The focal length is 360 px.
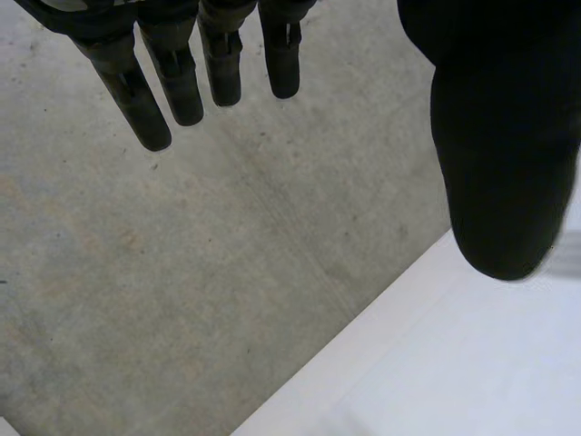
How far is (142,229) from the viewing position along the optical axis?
0.647m

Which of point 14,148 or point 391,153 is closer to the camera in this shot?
point 14,148

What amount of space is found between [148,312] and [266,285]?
0.720ft

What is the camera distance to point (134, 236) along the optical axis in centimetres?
64.2

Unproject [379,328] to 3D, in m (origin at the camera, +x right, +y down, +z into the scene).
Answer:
(0.186, 0.228, 0.756)

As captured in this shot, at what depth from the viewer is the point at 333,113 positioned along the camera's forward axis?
2.564 feet

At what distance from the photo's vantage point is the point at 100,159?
640 millimetres

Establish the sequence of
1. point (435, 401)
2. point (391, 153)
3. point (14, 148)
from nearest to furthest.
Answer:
point (435, 401)
point (14, 148)
point (391, 153)

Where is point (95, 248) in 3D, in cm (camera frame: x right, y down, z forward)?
(-34.3, 4.8, 62.2)

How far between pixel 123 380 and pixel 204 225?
30.3 centimetres

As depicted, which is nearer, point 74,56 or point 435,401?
point 435,401

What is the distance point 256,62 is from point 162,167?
297mm

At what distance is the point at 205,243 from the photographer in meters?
0.675

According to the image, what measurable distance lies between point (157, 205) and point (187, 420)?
390mm

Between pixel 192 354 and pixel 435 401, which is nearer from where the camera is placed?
pixel 435 401

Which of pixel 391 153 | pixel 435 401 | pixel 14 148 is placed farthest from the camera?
pixel 391 153

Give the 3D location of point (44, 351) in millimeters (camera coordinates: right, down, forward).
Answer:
(-409, 217, 584)

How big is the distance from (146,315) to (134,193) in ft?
0.725

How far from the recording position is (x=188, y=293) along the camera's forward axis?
656 millimetres

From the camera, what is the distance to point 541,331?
20.08 inches

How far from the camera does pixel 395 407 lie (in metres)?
0.532

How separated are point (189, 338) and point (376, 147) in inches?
21.90

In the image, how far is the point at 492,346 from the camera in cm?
53.7
